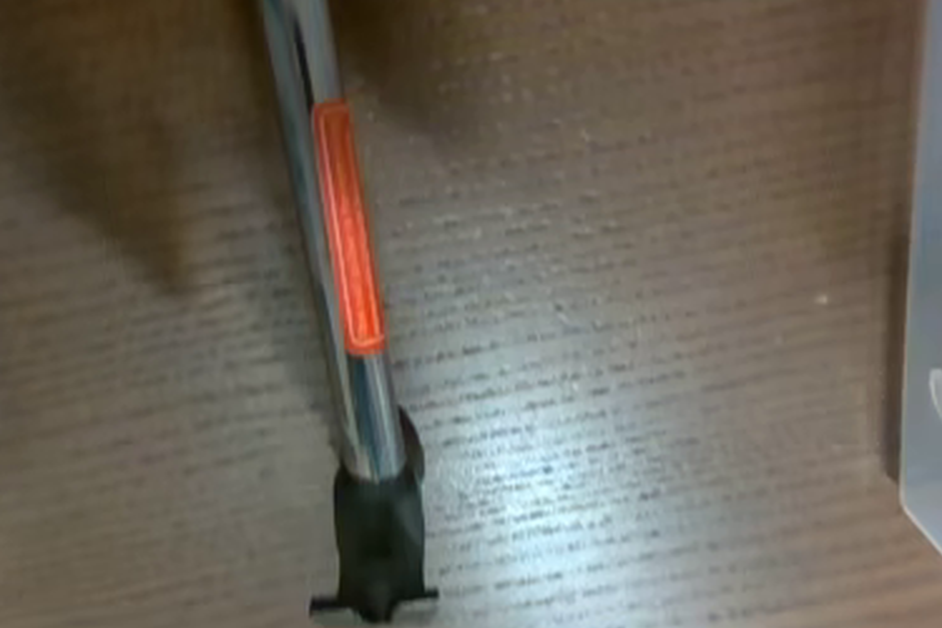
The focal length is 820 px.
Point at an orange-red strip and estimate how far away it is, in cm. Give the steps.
Location: (332, 114)
Opposite edges: (326, 101), (367, 351)
Apparent size = √((367 − 326)² + (351 − 101)²) = 253 px
Actual size ≈ 3.4 cm
Distance = focal length × actual size / apparent size = 820 × 3.4 / 253 = 11.0 cm
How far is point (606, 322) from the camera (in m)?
0.159
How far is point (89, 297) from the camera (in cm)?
14.5
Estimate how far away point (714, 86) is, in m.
0.141
